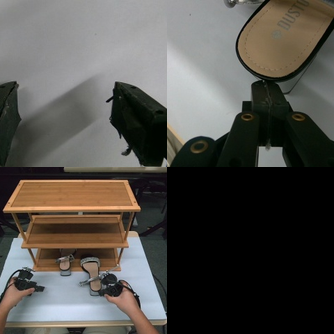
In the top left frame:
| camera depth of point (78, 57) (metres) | 0.126 |
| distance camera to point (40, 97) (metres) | 0.112 |
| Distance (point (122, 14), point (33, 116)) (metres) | 0.102 |
